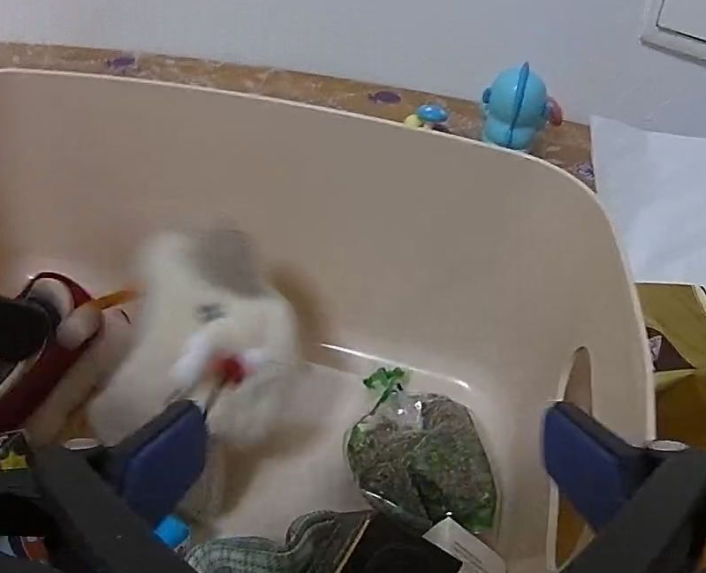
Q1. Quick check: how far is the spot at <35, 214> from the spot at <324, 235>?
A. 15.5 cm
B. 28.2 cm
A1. A.

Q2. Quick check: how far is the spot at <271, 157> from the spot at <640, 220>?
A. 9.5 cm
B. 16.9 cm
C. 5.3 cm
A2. B.

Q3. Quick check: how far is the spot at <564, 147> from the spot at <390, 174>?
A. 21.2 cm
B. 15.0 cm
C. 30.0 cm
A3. C.

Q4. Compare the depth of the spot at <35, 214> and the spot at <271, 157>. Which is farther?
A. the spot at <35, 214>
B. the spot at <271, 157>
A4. A.

